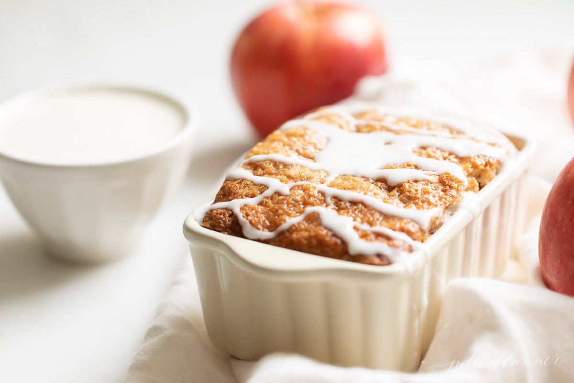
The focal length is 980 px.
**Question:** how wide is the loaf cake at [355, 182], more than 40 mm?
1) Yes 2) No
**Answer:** 1

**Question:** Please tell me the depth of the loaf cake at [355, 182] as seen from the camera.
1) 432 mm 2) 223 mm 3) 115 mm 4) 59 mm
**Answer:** 1

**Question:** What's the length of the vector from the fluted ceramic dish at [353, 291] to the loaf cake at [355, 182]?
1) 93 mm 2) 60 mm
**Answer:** 2

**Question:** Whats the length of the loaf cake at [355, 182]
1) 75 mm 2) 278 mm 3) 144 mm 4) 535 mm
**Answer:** 3

